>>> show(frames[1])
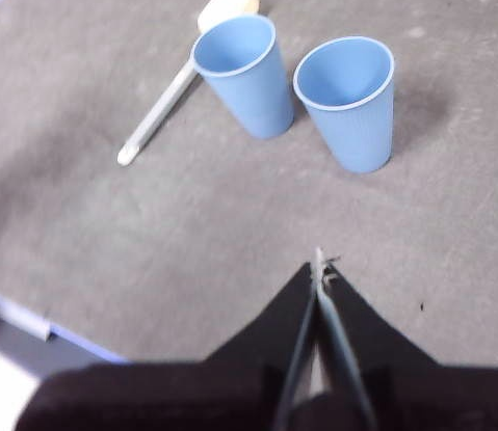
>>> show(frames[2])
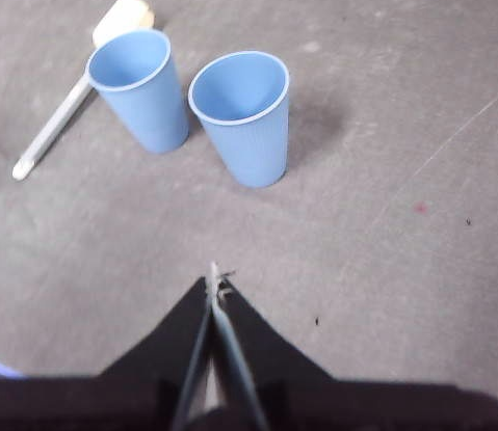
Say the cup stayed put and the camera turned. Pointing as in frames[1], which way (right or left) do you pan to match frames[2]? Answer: Right.
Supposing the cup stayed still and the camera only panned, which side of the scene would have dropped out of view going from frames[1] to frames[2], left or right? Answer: Left.
